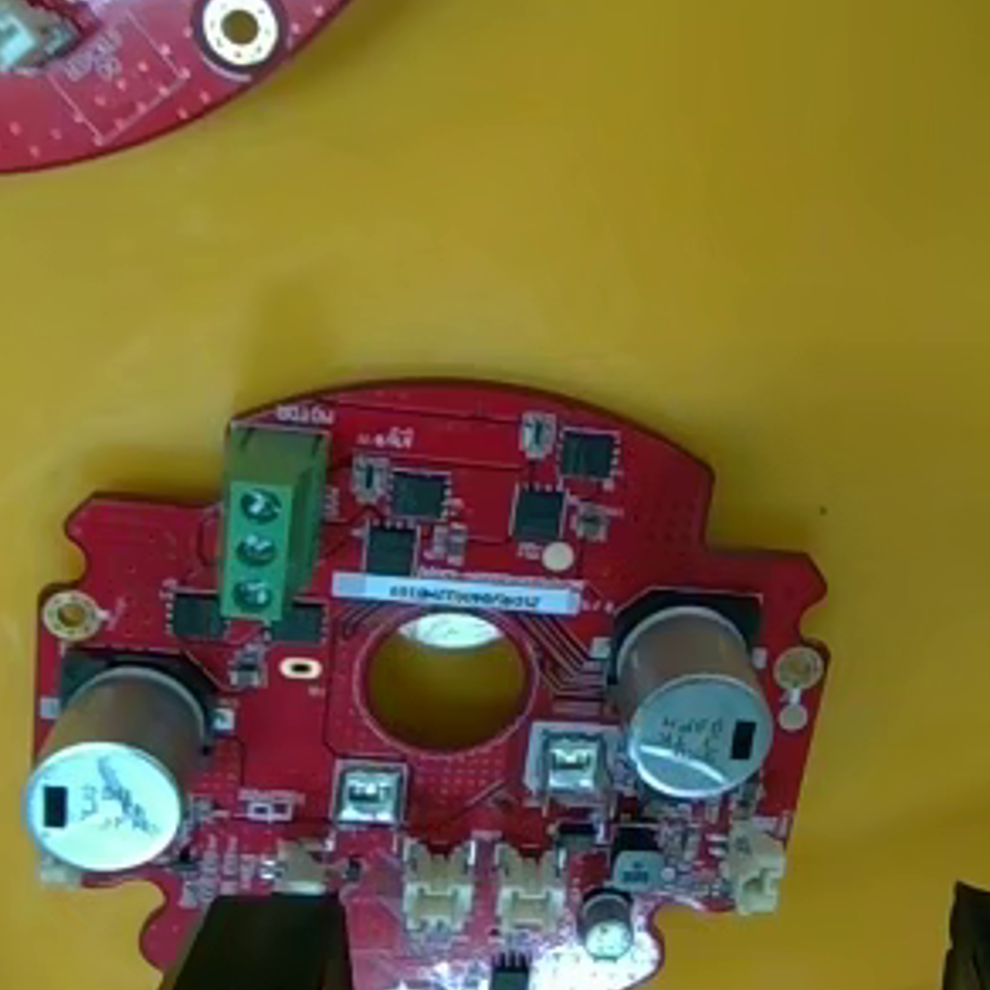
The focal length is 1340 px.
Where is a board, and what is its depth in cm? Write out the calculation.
Location: (425, 693)
Edges: (39, 625), (797, 791)
Size in pixels = √((797 − 39)² + (791 − 625)²) = 776 px
Real size ≈ 9.3 cm
Distance = focal length × real size / size in pixels = 1340 × 9.3 / 776 = 16.1 cm
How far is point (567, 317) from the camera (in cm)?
14.5
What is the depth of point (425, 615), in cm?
15.4
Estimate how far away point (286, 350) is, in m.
0.143
